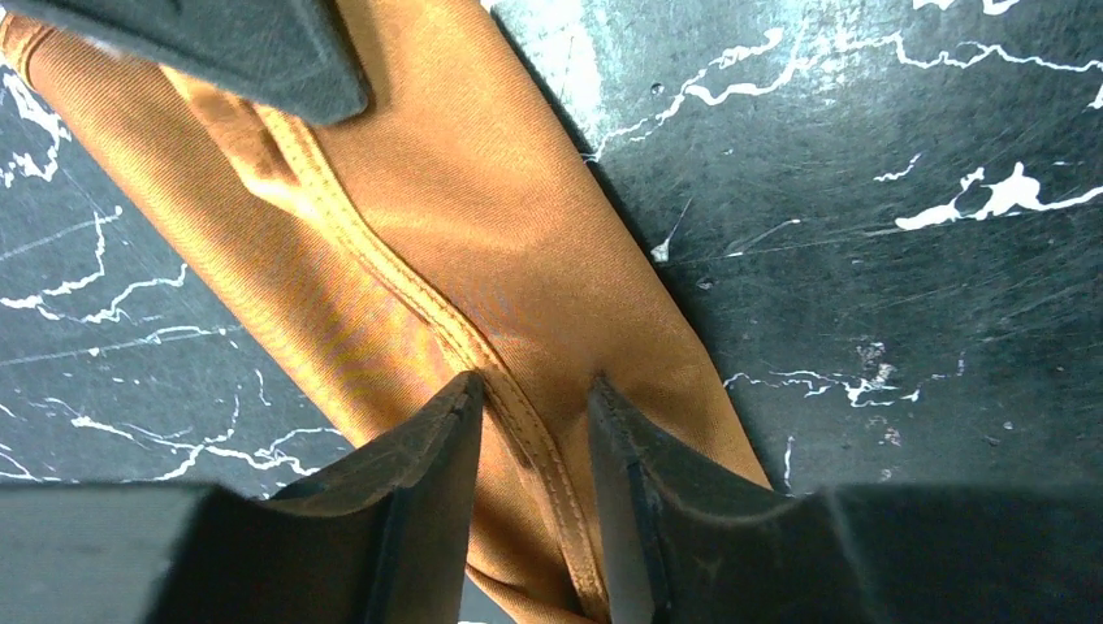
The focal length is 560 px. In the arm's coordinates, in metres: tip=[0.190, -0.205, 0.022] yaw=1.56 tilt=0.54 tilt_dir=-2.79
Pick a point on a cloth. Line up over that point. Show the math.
Cloth: pixel (403, 237)
Going straight down, the gripper lands at: (532, 383)
Offset right in the image ≈ -0.032 m
Offset up in the image ≈ 0.039 m
Image right, in the arm's axes = (cos(yaw), sin(yaw)) = (cos(1.56), sin(1.56)) = (0.011, 1.000)
Image up, in the arm's axes = (-sin(yaw), cos(yaw)) = (-1.000, 0.011)
Move = offset right × image right + offset up × image up = -0.032 × (0.011, 1.000) + 0.039 × (-1.000, 0.011) = (-0.039, -0.032) m
Goal = tip + move = (0.190, -0.205) + (-0.039, -0.032) = (0.151, -0.237) m
Distance to move = √((-0.039)² + (-0.032)²) = 0.050 m
Lined up to begin with (within 0.02 m)? 0.050 ≥ 0.02, so no
